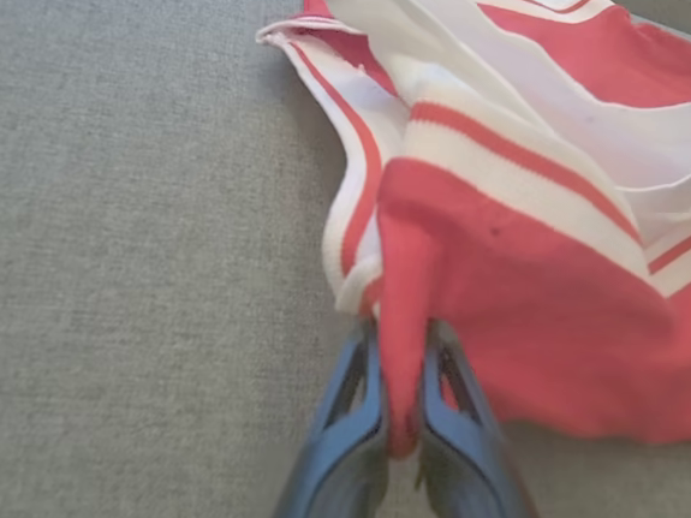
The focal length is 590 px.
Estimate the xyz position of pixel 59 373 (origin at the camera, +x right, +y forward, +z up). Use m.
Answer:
(-0.063, 0.135, -0.026)

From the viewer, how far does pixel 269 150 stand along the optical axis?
186mm

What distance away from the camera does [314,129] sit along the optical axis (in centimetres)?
19.7

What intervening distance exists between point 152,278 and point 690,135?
149 mm

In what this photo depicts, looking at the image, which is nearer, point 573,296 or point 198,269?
point 573,296

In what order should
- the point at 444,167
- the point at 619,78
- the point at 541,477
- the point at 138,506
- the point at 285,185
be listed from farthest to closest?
the point at 619,78
the point at 285,185
the point at 541,477
the point at 138,506
the point at 444,167

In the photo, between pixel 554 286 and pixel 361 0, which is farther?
pixel 361 0

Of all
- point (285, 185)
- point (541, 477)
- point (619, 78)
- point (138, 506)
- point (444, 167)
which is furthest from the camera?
point (619, 78)

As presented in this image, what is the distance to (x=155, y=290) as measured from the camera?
151 millimetres

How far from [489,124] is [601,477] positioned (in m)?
0.105

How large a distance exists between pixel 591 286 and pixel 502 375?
26 mm

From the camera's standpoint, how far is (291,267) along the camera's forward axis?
0.164 meters

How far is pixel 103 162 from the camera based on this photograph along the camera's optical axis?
170 millimetres

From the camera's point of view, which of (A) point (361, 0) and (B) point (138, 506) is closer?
(B) point (138, 506)

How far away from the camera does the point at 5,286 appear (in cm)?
14.3

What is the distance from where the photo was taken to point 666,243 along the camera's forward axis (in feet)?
0.537

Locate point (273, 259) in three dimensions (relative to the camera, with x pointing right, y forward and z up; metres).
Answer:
(-0.019, 0.164, 0.000)

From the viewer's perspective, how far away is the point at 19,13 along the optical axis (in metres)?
0.198

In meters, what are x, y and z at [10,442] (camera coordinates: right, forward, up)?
(-0.069, 0.125, -0.038)

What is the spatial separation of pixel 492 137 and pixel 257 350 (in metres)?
0.079

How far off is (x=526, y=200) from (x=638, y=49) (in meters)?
0.232

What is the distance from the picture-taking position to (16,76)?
182mm

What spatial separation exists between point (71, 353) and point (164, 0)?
14.1cm
